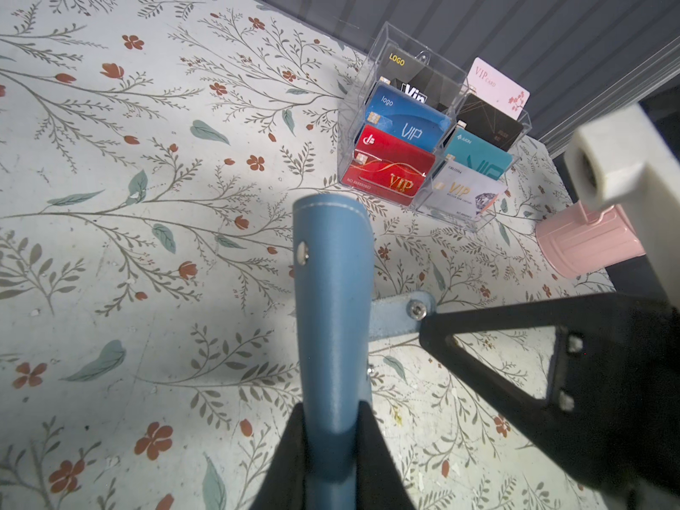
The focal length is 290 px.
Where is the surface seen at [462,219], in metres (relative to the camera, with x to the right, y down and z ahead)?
(0.153, -0.041, 0.365)

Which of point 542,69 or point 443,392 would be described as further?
point 542,69

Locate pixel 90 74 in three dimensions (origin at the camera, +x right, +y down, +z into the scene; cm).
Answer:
(-19.2, -13.0, 21.3)

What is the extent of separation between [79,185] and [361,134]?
219 millimetres

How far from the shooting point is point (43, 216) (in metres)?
0.165

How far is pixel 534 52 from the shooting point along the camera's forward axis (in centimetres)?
49.6

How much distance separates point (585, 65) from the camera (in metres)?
0.524

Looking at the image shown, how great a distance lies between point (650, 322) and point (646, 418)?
0.031 metres

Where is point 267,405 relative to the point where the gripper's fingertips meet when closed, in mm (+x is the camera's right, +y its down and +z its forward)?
(-43, 40, 88)

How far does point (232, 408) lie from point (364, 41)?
50.1cm

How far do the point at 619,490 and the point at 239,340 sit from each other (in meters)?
0.185

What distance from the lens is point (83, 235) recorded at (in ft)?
0.560

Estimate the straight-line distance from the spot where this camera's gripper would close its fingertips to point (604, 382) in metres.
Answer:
0.101

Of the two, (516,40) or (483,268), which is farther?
(516,40)

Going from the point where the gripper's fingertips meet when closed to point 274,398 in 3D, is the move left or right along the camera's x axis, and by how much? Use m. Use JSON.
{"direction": "left", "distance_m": 0.039}

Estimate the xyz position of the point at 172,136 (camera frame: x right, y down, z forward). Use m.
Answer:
(-0.135, -0.089, 0.225)

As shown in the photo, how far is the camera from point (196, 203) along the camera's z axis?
213 millimetres

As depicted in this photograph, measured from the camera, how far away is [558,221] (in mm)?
421

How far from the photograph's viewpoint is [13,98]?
0.181 metres

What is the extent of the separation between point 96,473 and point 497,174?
410 millimetres

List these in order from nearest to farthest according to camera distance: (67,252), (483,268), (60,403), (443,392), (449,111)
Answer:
1. (60,403)
2. (67,252)
3. (443,392)
4. (449,111)
5. (483,268)

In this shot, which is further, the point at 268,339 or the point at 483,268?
the point at 483,268

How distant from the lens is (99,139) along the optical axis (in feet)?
0.648

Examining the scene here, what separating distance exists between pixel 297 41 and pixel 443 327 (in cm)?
36.9

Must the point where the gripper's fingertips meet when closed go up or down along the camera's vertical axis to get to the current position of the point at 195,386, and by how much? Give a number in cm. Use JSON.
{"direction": "down", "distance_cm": 2.3}

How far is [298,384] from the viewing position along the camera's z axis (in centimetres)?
19.6

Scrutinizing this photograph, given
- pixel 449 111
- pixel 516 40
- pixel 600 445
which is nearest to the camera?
pixel 600 445
